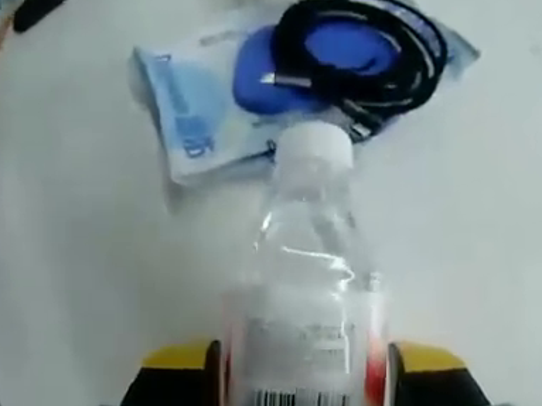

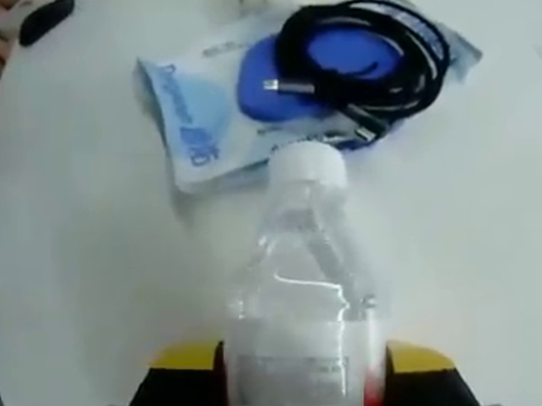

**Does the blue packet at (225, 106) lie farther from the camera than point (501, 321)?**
yes

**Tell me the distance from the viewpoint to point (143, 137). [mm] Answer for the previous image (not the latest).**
164mm

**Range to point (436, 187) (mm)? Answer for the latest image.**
142mm

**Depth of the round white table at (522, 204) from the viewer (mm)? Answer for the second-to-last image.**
138mm

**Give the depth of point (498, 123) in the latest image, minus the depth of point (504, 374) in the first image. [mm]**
51mm

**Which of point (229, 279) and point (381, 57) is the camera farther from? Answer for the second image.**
point (381, 57)

